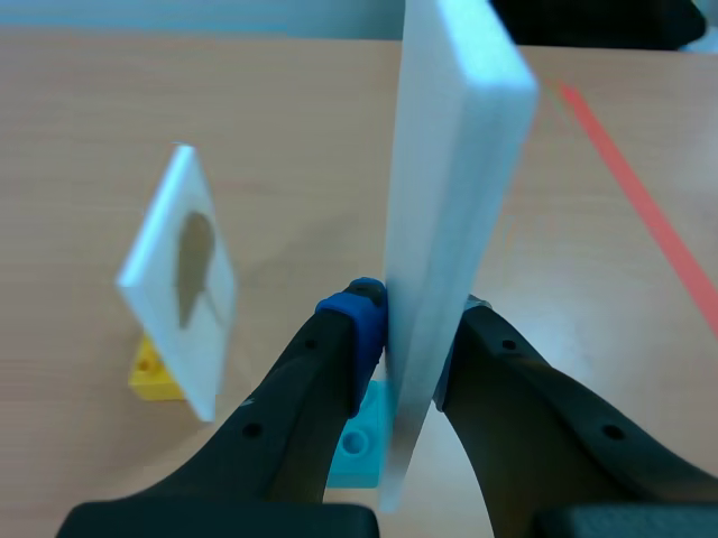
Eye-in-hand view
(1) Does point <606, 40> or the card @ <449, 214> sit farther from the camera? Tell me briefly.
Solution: Point <606, 40> is the more distant one.
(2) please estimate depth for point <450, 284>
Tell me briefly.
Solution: Point <450, 284> sits about 2.7 inches away.
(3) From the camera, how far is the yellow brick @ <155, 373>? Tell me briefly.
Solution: Maybe 8.3 inches.
